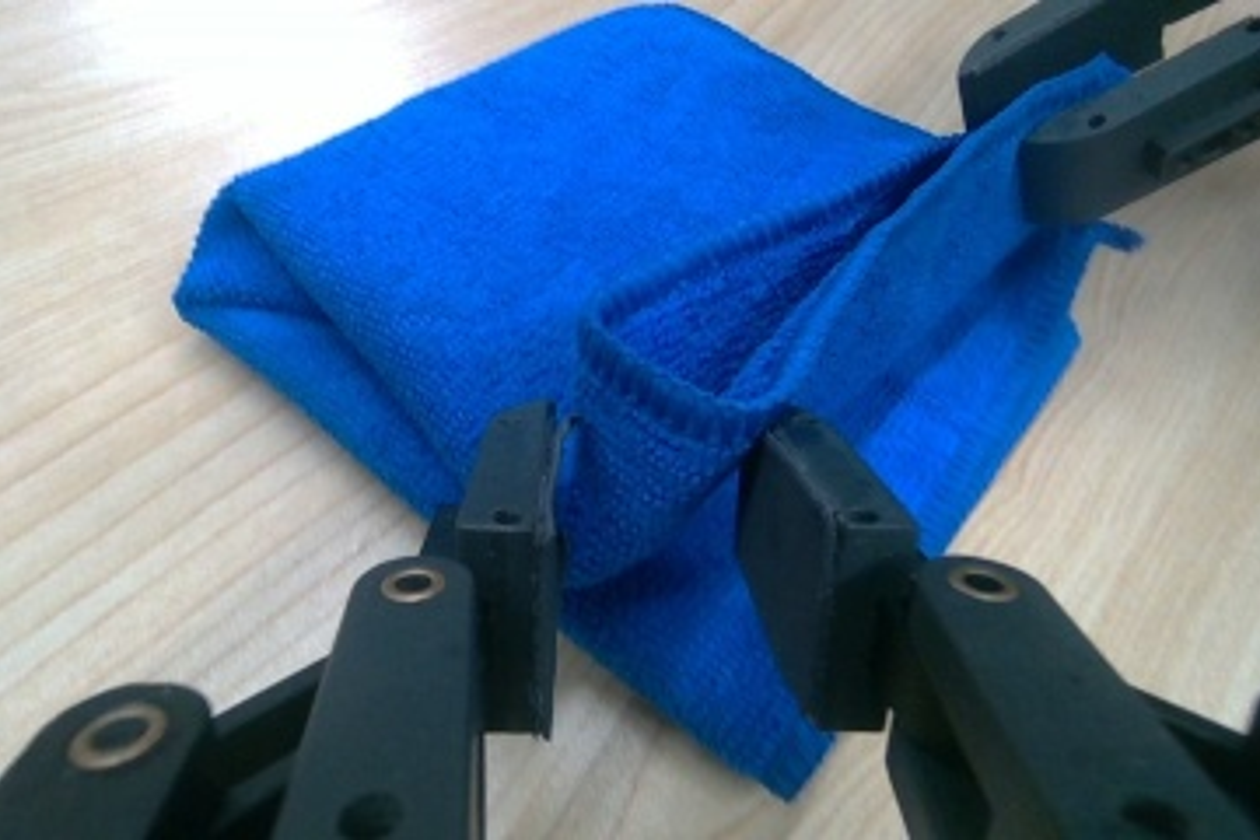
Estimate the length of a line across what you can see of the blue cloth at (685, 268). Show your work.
Real span ≈ 14.8 cm
Edge pixels: (414, 100), (1000, 464)
Apparent span = sqrt((1000 - 414)^2 + (464 - 100)^2) = 690 px
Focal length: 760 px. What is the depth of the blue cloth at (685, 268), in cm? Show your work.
Distance = focal length * real span / apparent span = 760 * 14.8 / 690 = 16.3 cm
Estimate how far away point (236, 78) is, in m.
0.212
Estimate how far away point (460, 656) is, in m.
0.060
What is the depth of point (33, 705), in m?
0.117
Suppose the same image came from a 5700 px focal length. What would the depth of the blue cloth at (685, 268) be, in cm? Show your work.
Distance = focal length * real span / apparent span = 5700 * 14.8 / 690 = 122.3 cm
